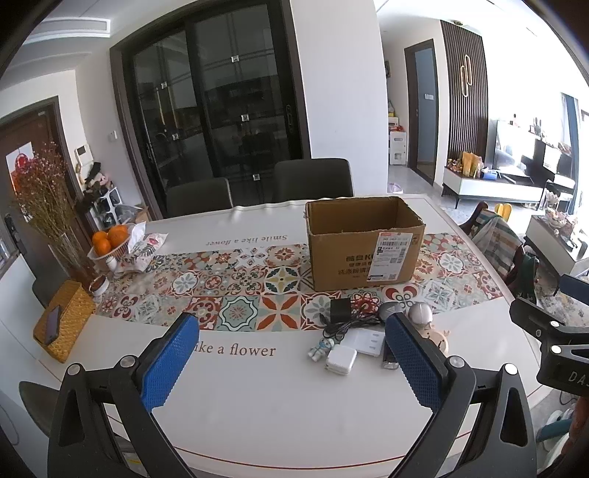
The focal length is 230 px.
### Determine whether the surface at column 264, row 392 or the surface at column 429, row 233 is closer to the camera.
It looks like the surface at column 264, row 392 is nearer.

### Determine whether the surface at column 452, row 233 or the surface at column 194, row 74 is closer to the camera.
It looks like the surface at column 452, row 233 is nearer.

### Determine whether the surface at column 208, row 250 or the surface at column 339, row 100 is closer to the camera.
It looks like the surface at column 208, row 250 is nearer.

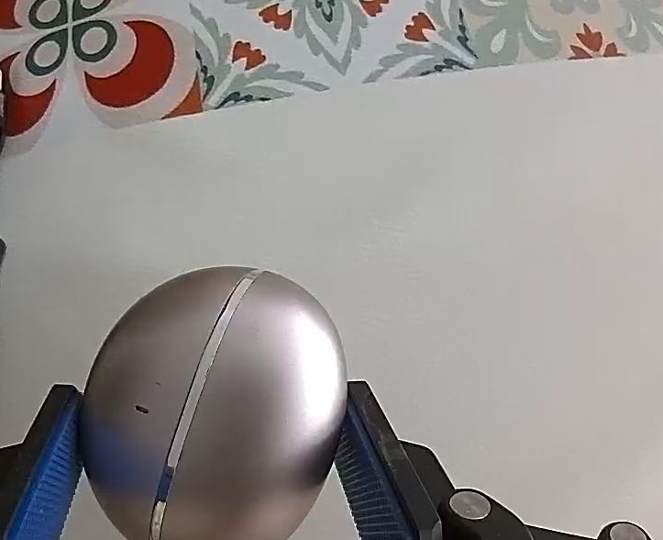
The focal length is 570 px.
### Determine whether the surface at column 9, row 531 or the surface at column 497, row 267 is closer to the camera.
It looks like the surface at column 9, row 531 is nearer.

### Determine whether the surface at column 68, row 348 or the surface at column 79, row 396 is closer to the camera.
It looks like the surface at column 79, row 396 is nearer.

